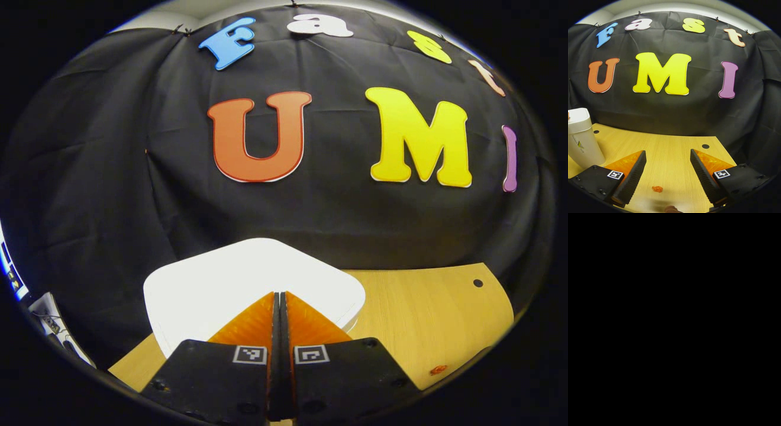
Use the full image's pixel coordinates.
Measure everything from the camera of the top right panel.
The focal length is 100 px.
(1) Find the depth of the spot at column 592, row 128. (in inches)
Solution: 21.4 in
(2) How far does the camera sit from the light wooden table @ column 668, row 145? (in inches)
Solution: 21.5 in
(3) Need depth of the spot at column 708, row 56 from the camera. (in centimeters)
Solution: 55.3 cm
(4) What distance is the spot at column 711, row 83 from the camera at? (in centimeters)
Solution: 57.7 cm
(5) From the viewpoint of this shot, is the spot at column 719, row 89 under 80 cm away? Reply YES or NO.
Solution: YES
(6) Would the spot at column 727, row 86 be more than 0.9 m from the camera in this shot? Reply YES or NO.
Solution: NO
